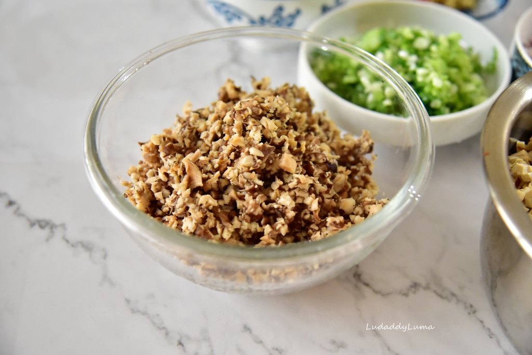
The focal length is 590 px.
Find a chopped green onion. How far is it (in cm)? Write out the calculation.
Pixel: (414, 64)
Endpoints: (311, 65), (492, 73)
Apparent size = √((492 - 311)² + (73 - 65)²) = 181 px
Physical size ≈ 11.7 cm
Distance from the camera = focal length · physical size / apparent size = 590 · 11.7 / 181 = 38.1 cm
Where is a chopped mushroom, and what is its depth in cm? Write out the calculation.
Pixel: (256, 169)
Endpoints: (129, 169), (369, 172)
Apparent size = √((369 - 129)² + (172 - 169)²) = 240 px
Physical size ≈ 11.6 cm
Distance from the camera = focal length · physical size / apparent size = 590 · 11.6 / 240 = 28.5 cm
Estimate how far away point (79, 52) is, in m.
0.435
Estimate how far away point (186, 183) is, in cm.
27.3
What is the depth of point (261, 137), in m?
0.280
